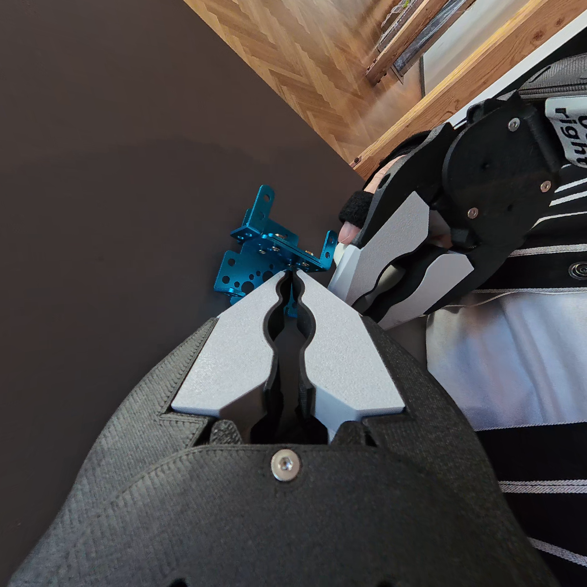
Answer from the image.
### How far is the blue metal bracket assembly at pixel (254, 254) from where the picture was taken? A rough figure will do.
142 millimeters

### Tell me how far into the scene the spot at (335, 122) sits, measured from the camera. A rough figure will do.
2504 millimeters

### Is the spot at (329, 86) in front of the spot at (162, 210), as seen from the camera?
no

### The dark table at pixel (127, 159) vs the striped garment at pixel (524, 349): is the first one nearer the camera?
yes

### Tell me by how much the spot at (309, 22) is farther from the camera than the spot at (532, 173). A rough figure will do.
2697 millimeters

